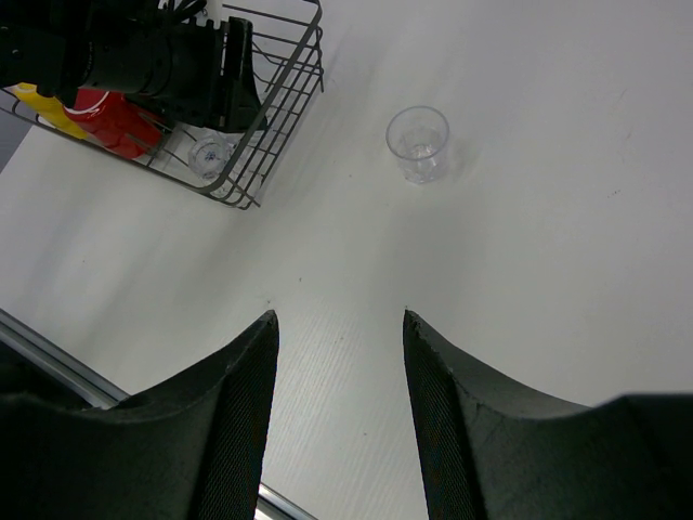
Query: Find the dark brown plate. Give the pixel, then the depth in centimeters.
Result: Can't see any dark brown plate.
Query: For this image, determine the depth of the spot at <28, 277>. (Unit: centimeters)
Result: 58.2
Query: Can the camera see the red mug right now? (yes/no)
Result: Yes.
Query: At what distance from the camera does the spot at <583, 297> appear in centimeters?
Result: 40.8
